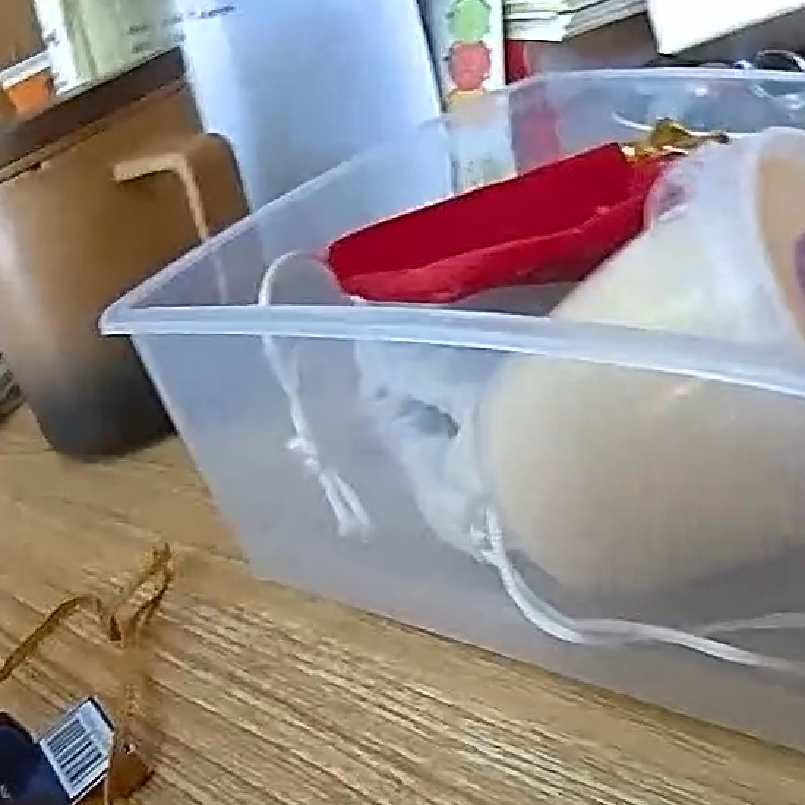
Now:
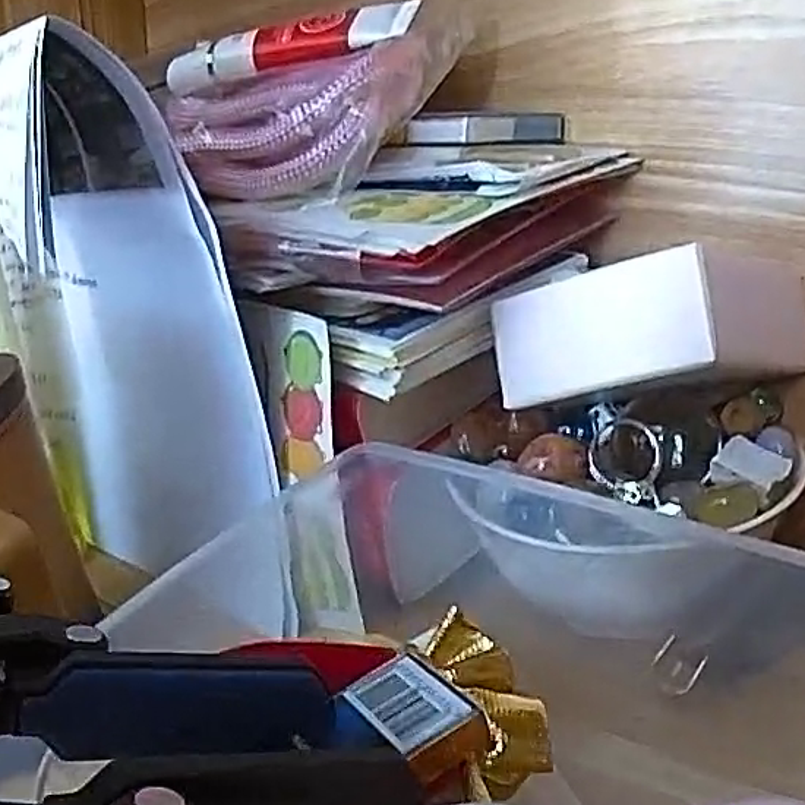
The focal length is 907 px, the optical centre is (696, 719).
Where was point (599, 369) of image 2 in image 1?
[753, 7]
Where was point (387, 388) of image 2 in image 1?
[557, 30]
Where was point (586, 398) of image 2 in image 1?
[737, 39]
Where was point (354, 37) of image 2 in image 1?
out of view
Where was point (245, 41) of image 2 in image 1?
out of view
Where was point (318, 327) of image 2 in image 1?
out of view
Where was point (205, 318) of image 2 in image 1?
out of view
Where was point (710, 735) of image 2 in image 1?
out of view
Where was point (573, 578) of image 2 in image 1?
hidden
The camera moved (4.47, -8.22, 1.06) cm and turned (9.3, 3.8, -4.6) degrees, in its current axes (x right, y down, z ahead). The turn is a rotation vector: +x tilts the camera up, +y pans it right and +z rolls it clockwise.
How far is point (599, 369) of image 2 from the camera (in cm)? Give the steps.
Match in image 1: (753, 7)
Lens distortion: too large to triangulate
Estimated depth ≈ 23.4 cm
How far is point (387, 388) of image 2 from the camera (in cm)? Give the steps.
Match in image 1: (557, 30)
Lens distortion: too large to triangulate
Estimated depth ≈ 23.1 cm
